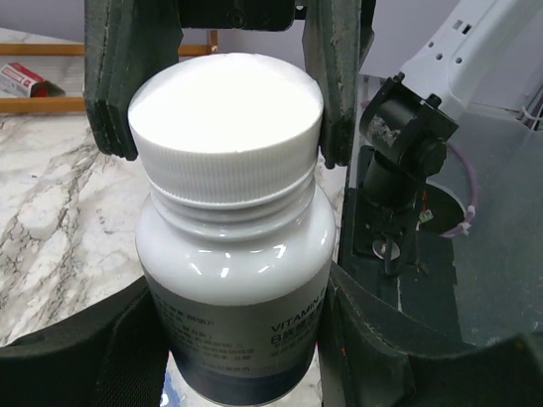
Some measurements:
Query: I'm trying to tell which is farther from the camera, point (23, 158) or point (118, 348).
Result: It's point (23, 158).
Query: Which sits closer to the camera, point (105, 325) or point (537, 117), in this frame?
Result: That would be point (105, 325).
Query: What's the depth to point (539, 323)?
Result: Around 39.0 centimetres.
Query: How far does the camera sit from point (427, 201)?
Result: Roughly 50.7 centimetres from the viewpoint.
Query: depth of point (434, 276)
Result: Somewhere near 41.6 centimetres.
